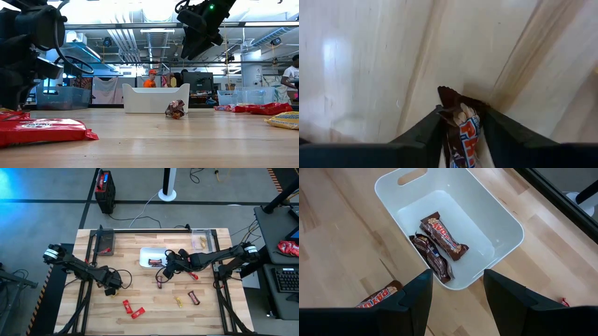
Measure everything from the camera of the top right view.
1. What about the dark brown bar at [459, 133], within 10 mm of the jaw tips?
No.
